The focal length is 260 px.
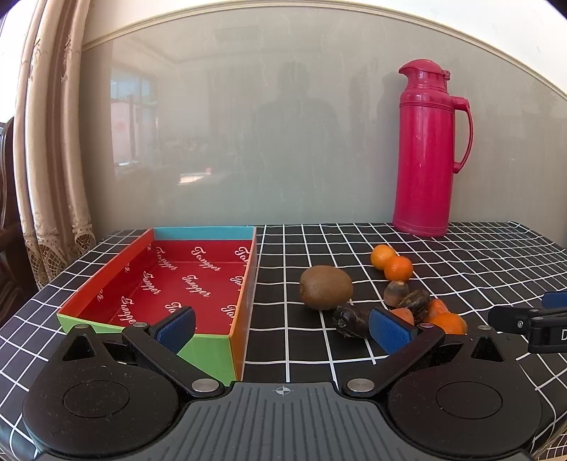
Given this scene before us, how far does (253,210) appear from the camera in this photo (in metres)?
0.59

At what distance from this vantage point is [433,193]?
1.529 ft

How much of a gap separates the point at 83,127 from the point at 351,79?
67.9 cm

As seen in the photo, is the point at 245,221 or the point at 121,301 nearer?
the point at 121,301

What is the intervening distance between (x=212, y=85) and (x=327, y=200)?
368mm

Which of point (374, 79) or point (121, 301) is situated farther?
point (374, 79)

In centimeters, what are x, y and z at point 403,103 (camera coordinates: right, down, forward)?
(24.4, -28.7, 44.3)

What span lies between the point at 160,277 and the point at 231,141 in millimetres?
340

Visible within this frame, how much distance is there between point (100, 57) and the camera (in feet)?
1.42

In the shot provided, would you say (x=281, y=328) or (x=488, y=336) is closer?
(x=488, y=336)

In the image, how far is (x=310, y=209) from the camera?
594 mm

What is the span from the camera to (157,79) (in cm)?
47.7

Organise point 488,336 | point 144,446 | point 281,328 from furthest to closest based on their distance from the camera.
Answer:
point 281,328 → point 488,336 → point 144,446

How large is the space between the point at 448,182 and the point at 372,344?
41.3 cm

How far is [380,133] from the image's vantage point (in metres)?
0.53

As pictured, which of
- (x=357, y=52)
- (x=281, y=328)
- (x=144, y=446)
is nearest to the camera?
(x=144, y=446)

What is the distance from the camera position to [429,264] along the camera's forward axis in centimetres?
37.7

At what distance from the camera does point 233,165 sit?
0.56m

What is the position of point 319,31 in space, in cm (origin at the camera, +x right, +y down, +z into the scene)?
(8.1, -47.7, 44.7)

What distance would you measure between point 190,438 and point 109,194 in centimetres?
70.0

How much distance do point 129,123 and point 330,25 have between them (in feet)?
1.72

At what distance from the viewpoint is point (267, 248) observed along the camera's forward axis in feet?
1.47

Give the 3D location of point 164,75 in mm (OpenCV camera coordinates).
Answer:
(-275, -391, 474)
